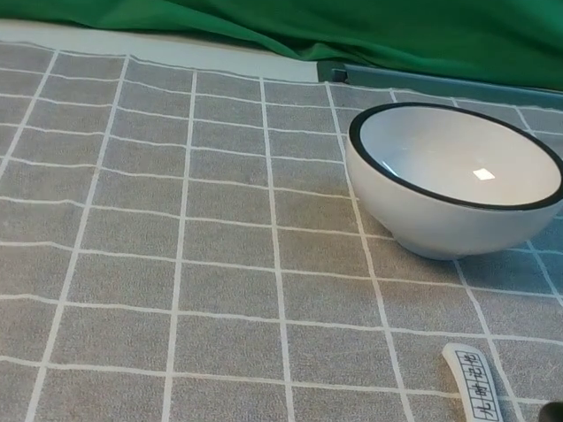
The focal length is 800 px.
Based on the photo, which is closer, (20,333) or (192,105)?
(20,333)

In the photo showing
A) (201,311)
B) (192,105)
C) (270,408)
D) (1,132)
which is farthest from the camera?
(192,105)

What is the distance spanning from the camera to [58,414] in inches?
11.44

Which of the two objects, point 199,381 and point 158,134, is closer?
point 199,381

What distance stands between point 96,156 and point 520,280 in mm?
242

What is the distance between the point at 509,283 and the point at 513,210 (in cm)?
5.8

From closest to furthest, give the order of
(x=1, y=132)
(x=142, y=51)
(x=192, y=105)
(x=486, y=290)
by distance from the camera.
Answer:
(x=486, y=290) < (x=1, y=132) < (x=192, y=105) < (x=142, y=51)

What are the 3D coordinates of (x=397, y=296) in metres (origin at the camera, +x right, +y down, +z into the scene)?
(0.056, 0.042, 0.384)

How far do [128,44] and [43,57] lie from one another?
6.8cm

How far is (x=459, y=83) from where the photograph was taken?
63.4 centimetres

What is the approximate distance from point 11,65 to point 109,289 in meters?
0.251

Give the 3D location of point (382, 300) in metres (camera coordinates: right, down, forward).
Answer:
(0.048, 0.043, 0.379)

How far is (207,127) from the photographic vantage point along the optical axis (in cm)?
50.8

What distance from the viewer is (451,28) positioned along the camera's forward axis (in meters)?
0.637

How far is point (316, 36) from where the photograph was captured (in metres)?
0.635

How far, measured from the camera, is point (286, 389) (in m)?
0.319

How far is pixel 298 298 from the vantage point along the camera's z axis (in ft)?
1.217

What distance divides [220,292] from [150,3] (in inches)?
12.88

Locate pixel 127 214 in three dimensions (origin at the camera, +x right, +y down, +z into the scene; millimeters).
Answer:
(-79, 2, 409)

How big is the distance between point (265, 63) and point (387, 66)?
97 mm

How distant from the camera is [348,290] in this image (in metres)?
0.382

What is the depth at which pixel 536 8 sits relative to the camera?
0.624m

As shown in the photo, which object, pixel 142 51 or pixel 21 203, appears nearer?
pixel 21 203
